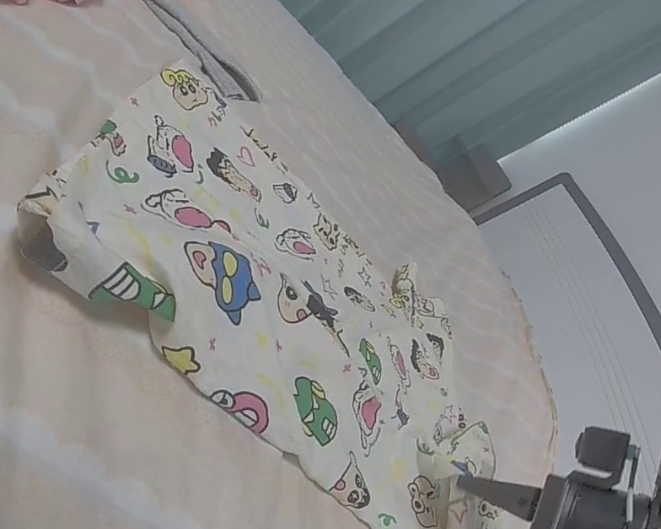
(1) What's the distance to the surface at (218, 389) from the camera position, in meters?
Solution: Around 0.221 m.
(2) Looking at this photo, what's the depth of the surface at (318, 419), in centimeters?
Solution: Around 28.6 cm.
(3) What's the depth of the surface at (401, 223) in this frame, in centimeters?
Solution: Around 88.1 cm.
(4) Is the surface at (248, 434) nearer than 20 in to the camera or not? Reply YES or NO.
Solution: YES.
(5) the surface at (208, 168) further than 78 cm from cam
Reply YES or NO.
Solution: NO.
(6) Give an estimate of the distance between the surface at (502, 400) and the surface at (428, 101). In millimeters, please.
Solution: Around 1358 mm.
